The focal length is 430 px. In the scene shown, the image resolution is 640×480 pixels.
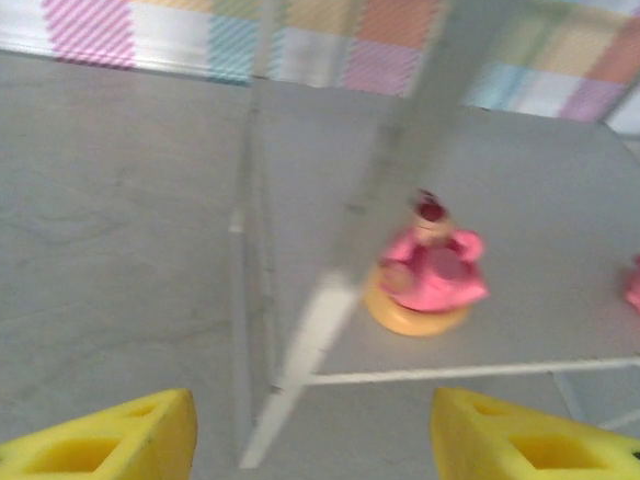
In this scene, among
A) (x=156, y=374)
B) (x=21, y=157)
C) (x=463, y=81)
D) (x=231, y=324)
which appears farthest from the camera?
(x=21, y=157)

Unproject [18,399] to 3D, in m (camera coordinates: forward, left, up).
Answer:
(0.272, 0.198, -0.105)

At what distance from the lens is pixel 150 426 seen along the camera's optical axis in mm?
70

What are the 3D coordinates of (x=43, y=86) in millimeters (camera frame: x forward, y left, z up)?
(462, 303, 168)

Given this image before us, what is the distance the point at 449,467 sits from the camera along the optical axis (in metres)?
0.081

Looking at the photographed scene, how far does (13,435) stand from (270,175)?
230 mm

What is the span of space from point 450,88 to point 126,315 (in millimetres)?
323

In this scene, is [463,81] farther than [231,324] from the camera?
No

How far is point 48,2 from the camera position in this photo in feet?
1.493

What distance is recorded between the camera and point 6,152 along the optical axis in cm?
39.3

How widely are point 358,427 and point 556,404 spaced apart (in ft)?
0.602

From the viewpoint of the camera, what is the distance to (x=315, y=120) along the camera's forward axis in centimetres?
26.5

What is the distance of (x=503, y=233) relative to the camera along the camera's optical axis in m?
0.241

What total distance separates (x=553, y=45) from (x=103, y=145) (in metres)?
0.578

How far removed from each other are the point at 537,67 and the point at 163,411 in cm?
68.1

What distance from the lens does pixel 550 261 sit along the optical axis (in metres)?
0.236

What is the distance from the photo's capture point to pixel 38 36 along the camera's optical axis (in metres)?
0.479

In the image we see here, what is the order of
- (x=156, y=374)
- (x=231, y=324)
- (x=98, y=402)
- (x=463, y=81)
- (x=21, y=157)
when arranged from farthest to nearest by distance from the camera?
1. (x=21, y=157)
2. (x=231, y=324)
3. (x=156, y=374)
4. (x=98, y=402)
5. (x=463, y=81)

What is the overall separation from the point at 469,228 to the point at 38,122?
42.8 centimetres

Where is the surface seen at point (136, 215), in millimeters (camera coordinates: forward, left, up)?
(387, 167, 22)

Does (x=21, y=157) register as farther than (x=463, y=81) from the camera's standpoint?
Yes

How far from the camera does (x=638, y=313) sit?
0.227 m

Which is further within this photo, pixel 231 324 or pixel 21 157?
pixel 21 157
